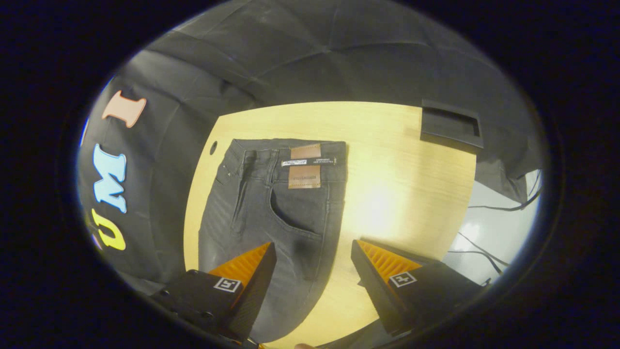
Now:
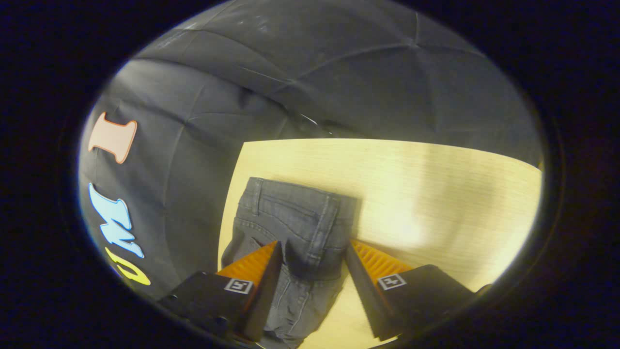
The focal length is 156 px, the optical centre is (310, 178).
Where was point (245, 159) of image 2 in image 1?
[220, 127]
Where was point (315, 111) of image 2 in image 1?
[272, 97]
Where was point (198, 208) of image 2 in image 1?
[179, 164]
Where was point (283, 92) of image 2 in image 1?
[251, 84]
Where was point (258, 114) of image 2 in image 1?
[233, 99]
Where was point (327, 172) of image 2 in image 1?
[249, 123]
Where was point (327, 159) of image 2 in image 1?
[252, 117]
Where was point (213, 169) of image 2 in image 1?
[195, 136]
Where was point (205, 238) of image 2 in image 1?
[179, 189]
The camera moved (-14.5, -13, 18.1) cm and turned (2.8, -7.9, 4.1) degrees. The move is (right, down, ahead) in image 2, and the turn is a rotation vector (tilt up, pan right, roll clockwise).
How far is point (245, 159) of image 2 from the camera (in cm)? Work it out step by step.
Same point in image 1: (220, 127)
Lens distortion: too large to triangulate
Depth by eye ≈ 42.6 cm
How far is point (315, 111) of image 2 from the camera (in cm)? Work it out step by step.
Same point in image 1: (272, 97)
Lens distortion: too large to triangulate
Depth by eye ≈ 54.3 cm
